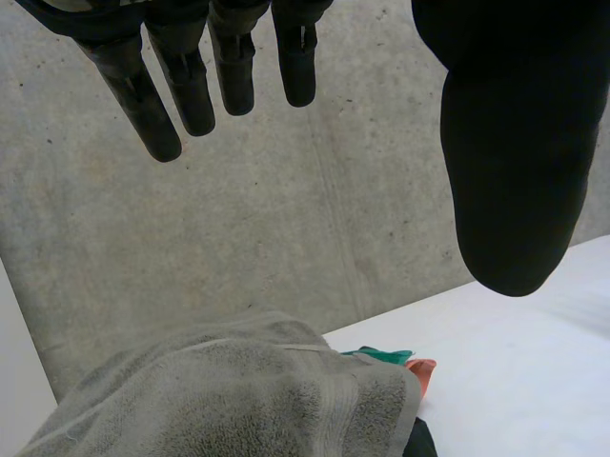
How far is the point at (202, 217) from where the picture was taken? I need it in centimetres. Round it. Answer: Depth: 67 cm.
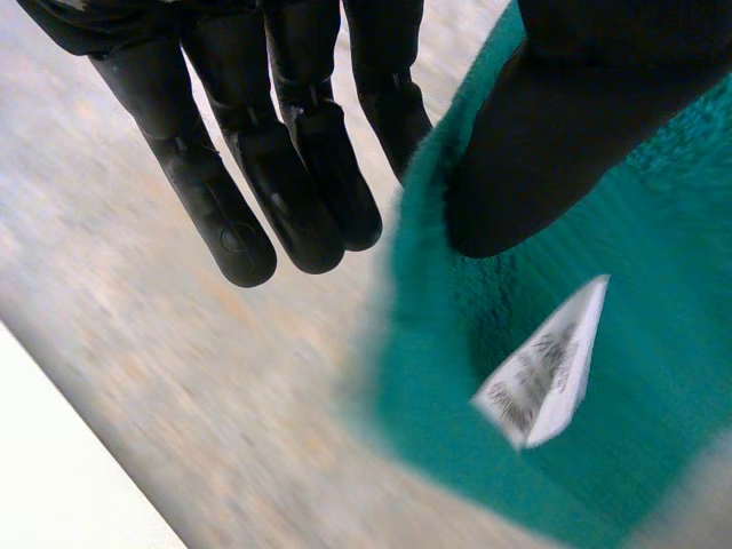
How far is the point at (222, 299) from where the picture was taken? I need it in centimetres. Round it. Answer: Depth: 54 cm.
